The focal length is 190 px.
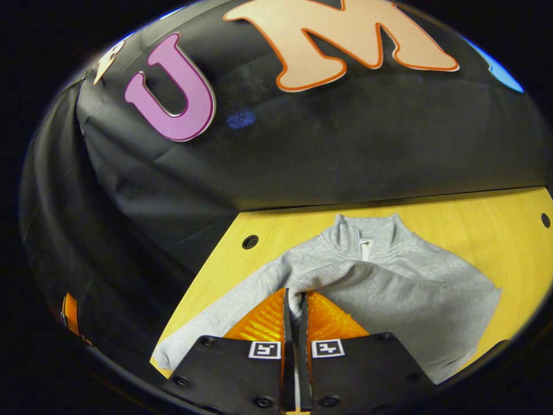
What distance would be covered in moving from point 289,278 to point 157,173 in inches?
19.62

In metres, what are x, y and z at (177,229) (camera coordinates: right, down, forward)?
(-0.379, 0.091, 0.626)

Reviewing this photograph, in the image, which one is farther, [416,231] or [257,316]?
[416,231]

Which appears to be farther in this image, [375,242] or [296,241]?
[296,241]

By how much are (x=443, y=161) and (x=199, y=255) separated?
2.977 feet

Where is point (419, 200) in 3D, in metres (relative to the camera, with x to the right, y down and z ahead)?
(0.350, -0.023, 0.356)

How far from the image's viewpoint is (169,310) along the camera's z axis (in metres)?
0.722

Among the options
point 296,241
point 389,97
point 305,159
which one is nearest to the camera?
point 389,97

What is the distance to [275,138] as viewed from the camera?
35.6cm

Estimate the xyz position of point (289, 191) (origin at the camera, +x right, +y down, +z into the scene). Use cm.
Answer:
(3.3, -4.6, 46.7)

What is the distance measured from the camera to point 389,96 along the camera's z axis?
21.9cm

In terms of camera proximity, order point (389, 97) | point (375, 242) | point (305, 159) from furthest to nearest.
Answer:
point (305, 159), point (375, 242), point (389, 97)

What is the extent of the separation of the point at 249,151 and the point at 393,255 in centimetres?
38.1

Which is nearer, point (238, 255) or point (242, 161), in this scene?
point (242, 161)

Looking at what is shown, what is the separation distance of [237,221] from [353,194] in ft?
1.356

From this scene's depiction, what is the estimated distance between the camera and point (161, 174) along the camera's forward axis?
1.567 feet

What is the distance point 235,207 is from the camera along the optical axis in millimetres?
595

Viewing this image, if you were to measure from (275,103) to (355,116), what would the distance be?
0.493ft

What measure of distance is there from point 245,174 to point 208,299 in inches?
14.84

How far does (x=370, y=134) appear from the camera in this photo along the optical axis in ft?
0.946

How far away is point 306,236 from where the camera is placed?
458mm

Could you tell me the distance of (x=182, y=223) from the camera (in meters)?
0.611

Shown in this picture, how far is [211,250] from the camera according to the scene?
2.412 ft
